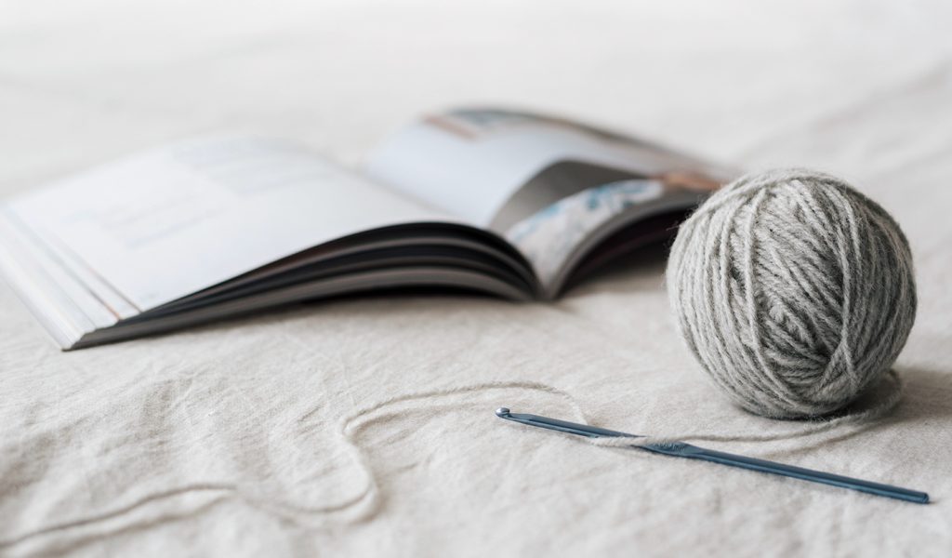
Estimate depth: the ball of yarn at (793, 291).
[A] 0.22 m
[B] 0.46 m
[B]
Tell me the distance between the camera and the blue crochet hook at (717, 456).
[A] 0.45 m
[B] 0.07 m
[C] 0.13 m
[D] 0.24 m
[A]
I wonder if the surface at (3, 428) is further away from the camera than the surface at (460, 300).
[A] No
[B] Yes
[A]
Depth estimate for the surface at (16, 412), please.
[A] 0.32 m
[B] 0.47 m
[B]
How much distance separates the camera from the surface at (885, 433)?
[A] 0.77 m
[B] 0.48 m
[B]
